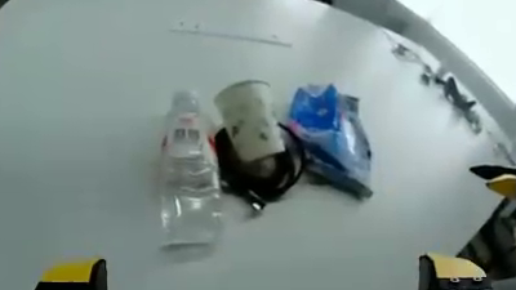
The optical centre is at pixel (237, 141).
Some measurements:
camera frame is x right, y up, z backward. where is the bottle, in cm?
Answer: (-6.2, -5.6, -27.0)
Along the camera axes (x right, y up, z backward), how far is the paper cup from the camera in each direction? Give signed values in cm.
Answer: (-1.1, 4.3, -28.6)
